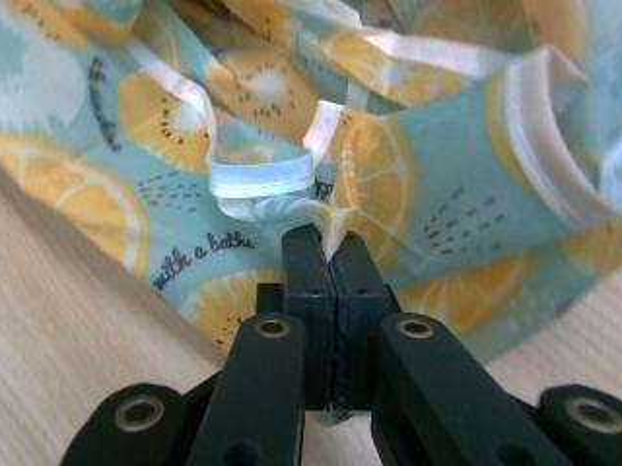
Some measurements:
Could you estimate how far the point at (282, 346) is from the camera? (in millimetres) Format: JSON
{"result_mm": 67}
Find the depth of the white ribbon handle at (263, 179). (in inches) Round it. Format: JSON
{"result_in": 4}
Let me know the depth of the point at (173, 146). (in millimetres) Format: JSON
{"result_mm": 130}
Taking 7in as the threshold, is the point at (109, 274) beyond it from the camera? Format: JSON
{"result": false}
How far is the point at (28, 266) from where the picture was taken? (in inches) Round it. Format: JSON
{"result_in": 5}
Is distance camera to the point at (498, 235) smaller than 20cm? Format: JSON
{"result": true}
